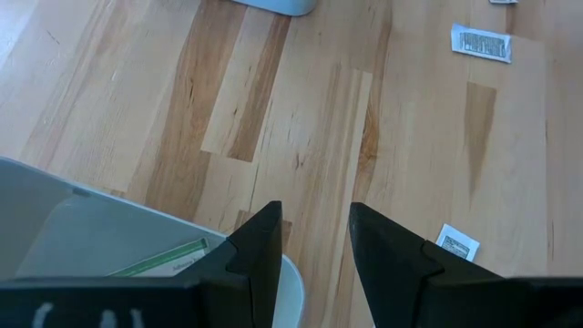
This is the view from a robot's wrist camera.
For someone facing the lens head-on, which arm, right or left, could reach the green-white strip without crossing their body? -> right
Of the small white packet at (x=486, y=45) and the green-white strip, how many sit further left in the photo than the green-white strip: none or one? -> none
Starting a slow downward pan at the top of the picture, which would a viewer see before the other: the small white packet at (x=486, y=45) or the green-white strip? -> the small white packet
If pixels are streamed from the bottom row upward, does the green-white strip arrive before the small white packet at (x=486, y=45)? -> yes
